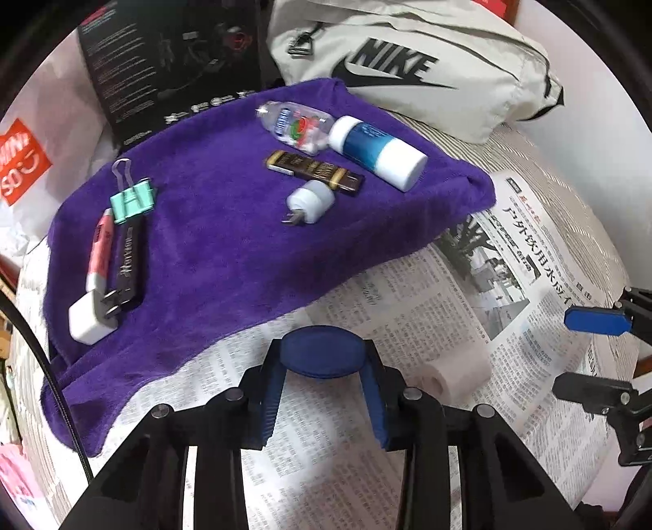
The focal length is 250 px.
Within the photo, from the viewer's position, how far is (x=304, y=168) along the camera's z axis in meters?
0.179

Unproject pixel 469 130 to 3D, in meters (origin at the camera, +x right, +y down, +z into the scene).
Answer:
(0.183, -0.190, 0.228)

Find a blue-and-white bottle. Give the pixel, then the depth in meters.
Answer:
(376, 153), 0.166 meters

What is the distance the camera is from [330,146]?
20.2cm

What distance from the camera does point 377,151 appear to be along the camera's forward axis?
16.5cm

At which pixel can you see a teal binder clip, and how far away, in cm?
(133, 200), 16.2 cm

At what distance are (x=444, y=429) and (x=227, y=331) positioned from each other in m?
0.117

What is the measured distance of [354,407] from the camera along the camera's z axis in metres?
0.123

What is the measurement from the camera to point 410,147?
6.34 inches

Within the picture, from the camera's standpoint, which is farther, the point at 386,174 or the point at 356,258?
the point at 386,174

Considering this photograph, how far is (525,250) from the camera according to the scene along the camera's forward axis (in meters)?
0.170

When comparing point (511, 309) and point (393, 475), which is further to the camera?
point (511, 309)

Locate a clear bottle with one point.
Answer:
(294, 124)

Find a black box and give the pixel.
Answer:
(171, 61)

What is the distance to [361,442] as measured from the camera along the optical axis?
4.50 inches

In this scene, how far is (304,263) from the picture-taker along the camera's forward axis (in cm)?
11.8

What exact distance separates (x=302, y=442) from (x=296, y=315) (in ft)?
0.241

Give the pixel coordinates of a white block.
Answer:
(88, 322)

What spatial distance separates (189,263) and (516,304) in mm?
241

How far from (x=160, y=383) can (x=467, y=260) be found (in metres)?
0.227

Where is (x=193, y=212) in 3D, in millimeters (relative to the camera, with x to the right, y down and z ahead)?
(-100, -55, 171)

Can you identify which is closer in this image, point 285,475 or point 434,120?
point 285,475

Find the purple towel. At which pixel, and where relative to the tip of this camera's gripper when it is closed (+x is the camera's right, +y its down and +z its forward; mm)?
(228, 245), offset (-62, -60, 28)
